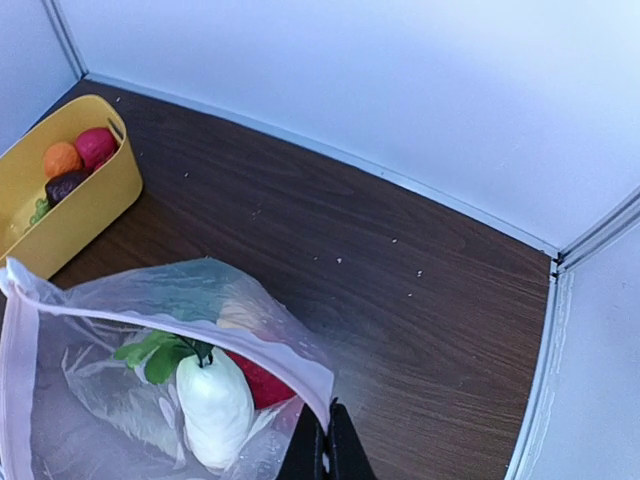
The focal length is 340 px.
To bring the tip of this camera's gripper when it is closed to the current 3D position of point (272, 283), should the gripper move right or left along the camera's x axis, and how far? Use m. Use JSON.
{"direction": "left", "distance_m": 0.070}

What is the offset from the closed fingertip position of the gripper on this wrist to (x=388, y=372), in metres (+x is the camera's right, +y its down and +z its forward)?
(0.077, 0.111, 0.299)

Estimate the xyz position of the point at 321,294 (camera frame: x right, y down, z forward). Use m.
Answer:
(-0.004, 0.073, 0.434)

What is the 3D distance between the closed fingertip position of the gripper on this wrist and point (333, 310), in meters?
0.34

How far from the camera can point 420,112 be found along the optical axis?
43.4cm

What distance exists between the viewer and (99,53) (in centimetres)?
58.6

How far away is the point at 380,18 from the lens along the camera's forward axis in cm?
34.5

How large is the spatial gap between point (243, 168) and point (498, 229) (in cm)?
42.3

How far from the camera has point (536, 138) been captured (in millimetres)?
375

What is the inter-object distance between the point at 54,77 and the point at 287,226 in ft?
2.45

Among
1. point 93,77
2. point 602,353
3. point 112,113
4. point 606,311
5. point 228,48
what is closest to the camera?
point 602,353

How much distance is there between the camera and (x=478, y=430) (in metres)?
0.36

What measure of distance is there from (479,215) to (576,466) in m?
0.40

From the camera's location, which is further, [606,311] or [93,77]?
[93,77]

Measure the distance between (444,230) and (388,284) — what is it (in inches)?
5.11

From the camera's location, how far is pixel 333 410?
8.5 cm

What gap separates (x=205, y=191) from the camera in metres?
0.50

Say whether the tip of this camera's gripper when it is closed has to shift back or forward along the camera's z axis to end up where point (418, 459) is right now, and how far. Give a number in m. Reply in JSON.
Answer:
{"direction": "forward", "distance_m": 0.248}

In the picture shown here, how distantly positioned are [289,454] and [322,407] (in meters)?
0.02

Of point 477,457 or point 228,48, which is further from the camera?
point 228,48

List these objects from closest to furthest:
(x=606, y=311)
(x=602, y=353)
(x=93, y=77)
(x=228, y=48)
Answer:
1. (x=602, y=353)
2. (x=606, y=311)
3. (x=228, y=48)
4. (x=93, y=77)

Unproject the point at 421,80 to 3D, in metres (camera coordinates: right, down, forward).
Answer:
(0.124, -0.202, 0.392)

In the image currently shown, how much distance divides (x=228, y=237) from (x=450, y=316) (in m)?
0.33

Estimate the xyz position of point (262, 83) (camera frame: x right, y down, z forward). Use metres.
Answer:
(-0.102, -0.251, 0.507)

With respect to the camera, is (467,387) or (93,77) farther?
(93,77)

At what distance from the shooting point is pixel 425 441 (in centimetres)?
35.1

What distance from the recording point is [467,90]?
37.4 centimetres
